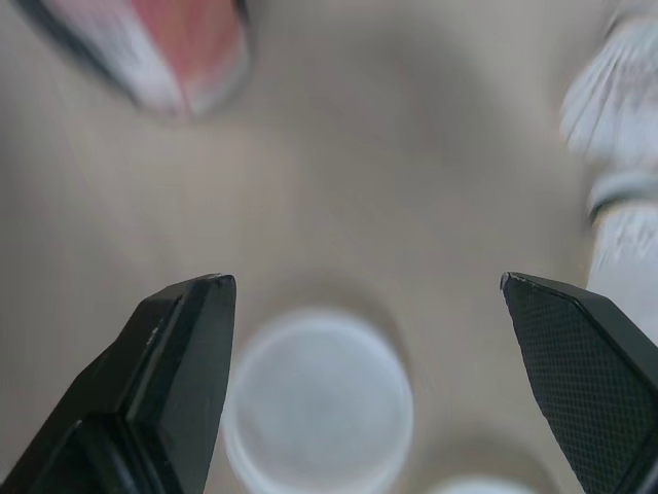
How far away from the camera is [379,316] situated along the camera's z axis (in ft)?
0.535

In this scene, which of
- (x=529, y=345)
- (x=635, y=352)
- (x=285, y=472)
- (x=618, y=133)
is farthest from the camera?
(x=618, y=133)

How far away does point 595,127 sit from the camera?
200 millimetres

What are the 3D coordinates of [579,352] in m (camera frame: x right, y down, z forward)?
(0.045, 0.019, 0.072)

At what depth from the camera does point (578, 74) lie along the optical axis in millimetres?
207

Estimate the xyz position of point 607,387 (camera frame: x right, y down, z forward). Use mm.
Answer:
(45, 23, 65)

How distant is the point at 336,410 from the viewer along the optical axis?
0.153 metres

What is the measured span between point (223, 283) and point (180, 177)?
101mm

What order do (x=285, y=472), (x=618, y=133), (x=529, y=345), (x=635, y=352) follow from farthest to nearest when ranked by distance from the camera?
1. (x=618, y=133)
2. (x=285, y=472)
3. (x=529, y=345)
4. (x=635, y=352)

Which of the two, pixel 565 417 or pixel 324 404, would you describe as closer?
pixel 565 417

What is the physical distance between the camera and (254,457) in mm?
146

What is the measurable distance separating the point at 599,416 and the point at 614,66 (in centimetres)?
21.6

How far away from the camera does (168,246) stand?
0.166 m

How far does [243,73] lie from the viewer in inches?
7.55

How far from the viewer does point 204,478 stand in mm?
72

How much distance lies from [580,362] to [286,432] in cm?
11.0

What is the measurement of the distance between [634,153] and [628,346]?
0.594 ft

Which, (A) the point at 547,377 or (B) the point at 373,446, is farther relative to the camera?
(B) the point at 373,446

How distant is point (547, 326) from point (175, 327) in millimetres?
72

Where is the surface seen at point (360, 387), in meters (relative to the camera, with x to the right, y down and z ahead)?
(0.012, 0.054, 0.156)

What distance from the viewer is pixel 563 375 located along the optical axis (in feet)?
0.250

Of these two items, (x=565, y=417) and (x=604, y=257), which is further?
(x=604, y=257)

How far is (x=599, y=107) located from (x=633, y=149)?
0.027m
